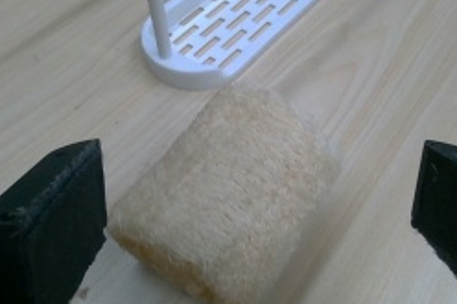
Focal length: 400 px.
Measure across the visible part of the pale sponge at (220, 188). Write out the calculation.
True size ≈ 5.8 cm
Edge pixels: (171, 147), (292, 249)
Apparent size = √((292 − 171)² + (249 − 147)²) = 158 px
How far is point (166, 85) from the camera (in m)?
0.237
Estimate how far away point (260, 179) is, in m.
0.139
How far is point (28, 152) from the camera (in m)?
0.214
